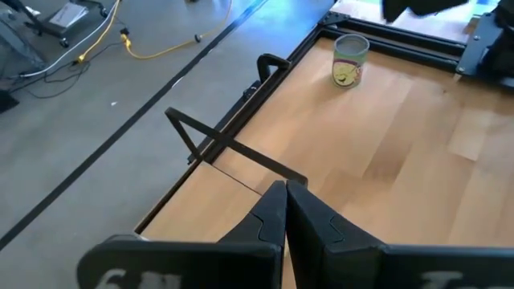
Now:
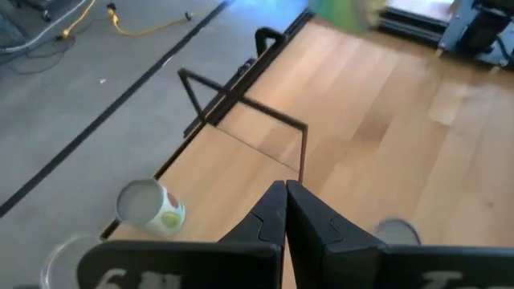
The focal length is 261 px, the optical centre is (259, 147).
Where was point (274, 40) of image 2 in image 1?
[276, 67]
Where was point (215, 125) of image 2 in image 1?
[211, 163]
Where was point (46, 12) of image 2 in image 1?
[64, 39]
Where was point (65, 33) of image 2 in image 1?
[81, 58]
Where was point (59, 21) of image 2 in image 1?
[75, 47]
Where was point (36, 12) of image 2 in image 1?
[56, 39]
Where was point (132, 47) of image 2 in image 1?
[143, 70]
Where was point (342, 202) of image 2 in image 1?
hidden
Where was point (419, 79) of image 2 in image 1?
[436, 107]
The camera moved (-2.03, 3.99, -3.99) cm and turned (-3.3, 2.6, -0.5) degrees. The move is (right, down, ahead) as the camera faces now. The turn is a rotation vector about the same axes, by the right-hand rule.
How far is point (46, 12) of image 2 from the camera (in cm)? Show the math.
Match in image 1: (64, 39)
Lens distortion: small
Without the rotation = (64, 39) rotated by (3.3, -2.6, 0.5) degrees = (40, 15)
Parallax in x = 40 - 46 = -6 px, too small to triangulate
Depth ≈ 228.5 cm
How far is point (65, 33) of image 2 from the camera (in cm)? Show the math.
Match in image 1: (81, 58)
Lens distortion: small
Without the rotation = (81, 58) rotated by (3.3, -2.6, 0.5) degrees = (60, 36)
Parallax in x = 60 - 65 = -5 px, too small to triangulate
Depth ≈ 221.3 cm
